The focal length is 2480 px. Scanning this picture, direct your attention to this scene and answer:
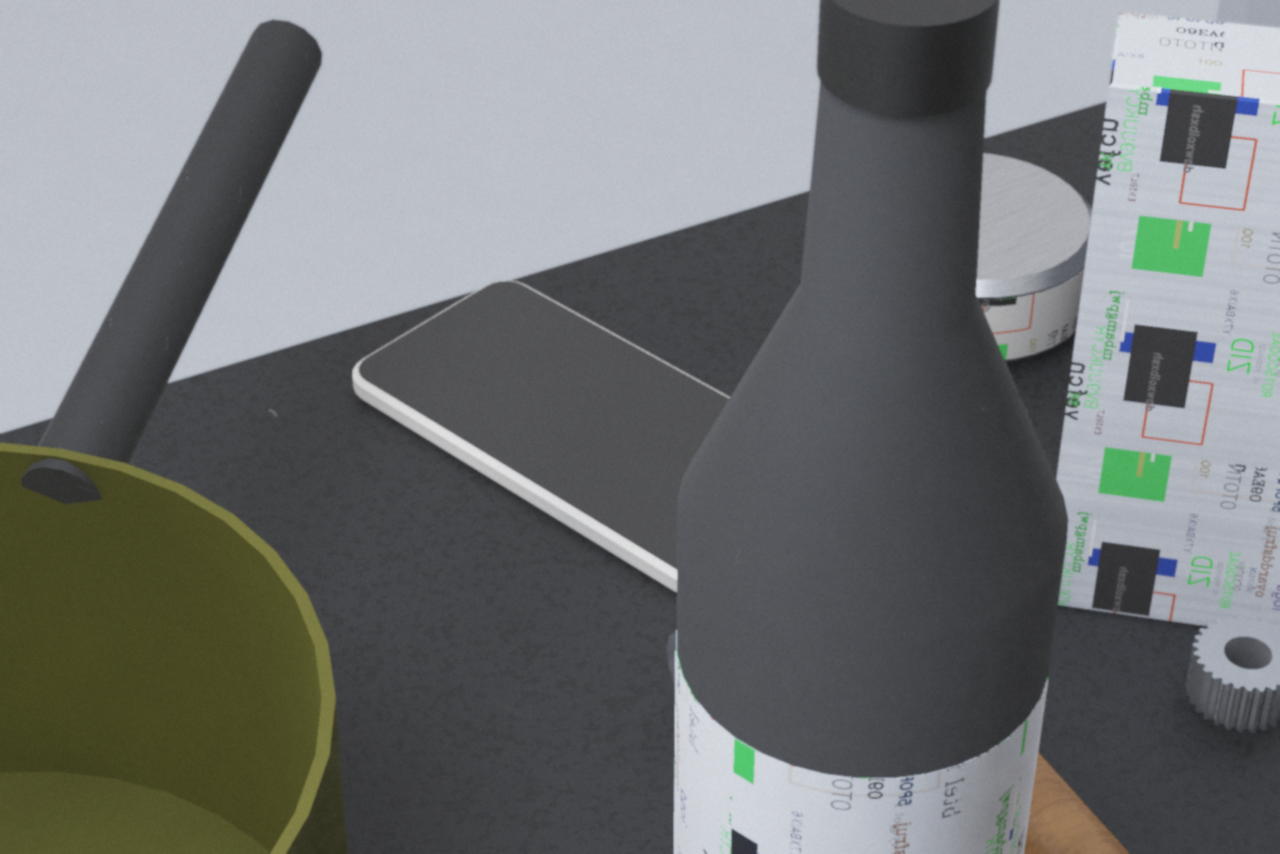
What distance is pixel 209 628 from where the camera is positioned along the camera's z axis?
2.031 ft

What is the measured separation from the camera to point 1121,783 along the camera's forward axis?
2.227ft

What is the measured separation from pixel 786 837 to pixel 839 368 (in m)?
0.104

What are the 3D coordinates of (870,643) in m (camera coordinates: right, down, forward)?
(0.042, 0.040, 0.454)

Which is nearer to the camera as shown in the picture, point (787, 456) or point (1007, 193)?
point (787, 456)

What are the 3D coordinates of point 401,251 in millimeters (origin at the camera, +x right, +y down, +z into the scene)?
(-207, -152, 2152)

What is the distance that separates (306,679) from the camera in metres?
0.578

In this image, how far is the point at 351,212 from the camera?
7.218 feet

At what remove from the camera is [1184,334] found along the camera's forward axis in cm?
66.5

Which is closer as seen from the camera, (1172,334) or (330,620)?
(1172,334)

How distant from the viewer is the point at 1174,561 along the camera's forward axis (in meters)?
0.714

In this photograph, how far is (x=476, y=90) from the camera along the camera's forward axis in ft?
7.752

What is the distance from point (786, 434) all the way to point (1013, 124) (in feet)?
6.267

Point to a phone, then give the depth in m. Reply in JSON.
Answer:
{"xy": [552, 414], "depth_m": 0.793}

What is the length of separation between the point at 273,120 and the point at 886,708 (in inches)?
12.10

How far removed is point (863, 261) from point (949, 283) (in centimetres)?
1.7

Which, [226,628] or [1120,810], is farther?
[1120,810]

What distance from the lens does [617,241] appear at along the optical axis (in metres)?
2.164
